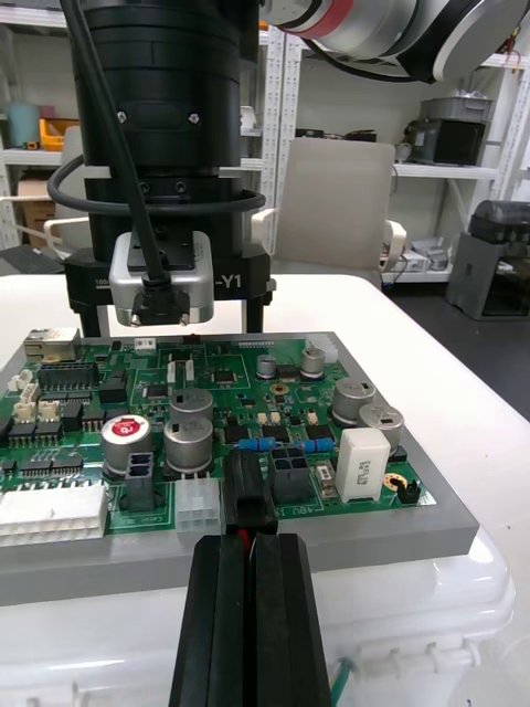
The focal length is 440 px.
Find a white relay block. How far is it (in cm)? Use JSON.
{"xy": [363, 460], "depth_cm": 14.0}
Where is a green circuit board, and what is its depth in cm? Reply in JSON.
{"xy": [245, 399], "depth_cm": 20.3}
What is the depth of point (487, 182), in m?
2.701
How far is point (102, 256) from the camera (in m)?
0.235
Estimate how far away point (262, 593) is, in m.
0.083
